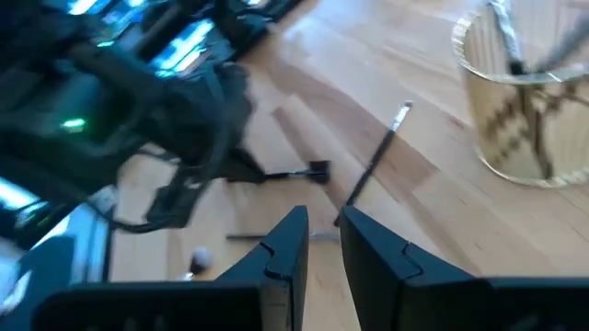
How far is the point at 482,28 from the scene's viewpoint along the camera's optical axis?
0.568 feet

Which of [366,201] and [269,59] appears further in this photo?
[269,59]

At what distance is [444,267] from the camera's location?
6.4cm

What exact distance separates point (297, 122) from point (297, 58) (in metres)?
0.14

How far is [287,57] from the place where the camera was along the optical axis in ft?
1.54

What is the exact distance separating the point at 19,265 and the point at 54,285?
0.29 metres

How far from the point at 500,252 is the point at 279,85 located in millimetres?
345

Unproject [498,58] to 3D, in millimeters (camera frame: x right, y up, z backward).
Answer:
(121, 66, -180)

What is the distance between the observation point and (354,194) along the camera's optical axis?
27.0cm

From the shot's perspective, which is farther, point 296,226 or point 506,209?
point 506,209

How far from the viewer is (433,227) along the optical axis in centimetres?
21.8

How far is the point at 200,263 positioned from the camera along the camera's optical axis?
313 millimetres

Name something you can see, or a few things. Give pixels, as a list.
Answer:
- small clear cup [525, 102]

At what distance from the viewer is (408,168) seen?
0.26m

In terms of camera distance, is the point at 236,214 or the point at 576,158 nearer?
the point at 576,158

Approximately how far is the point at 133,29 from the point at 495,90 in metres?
1.00

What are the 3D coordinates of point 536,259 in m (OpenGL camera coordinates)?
(0.141, -0.056, -0.177)

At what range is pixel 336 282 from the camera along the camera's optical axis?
235 mm
